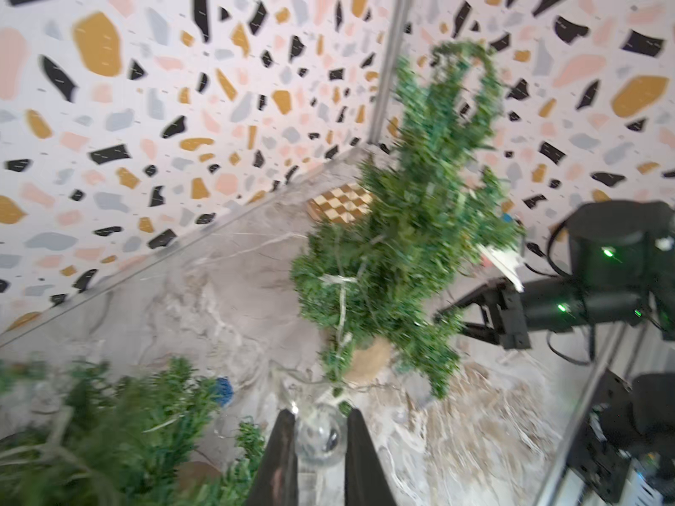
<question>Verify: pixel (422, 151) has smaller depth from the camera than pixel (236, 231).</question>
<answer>yes</answer>
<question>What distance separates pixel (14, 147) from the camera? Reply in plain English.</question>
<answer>About 34.7 cm from the camera.</answer>
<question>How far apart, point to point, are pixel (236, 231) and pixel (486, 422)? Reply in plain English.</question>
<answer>Straight line: 57.6 cm.</answer>
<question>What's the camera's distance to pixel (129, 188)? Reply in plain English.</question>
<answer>Depth: 48.3 cm.</answer>
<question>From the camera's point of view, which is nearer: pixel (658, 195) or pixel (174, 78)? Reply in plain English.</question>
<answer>The nearer one is pixel (174, 78).</answer>
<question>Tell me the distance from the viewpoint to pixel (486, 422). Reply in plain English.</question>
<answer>Close to 46.1 cm.</answer>
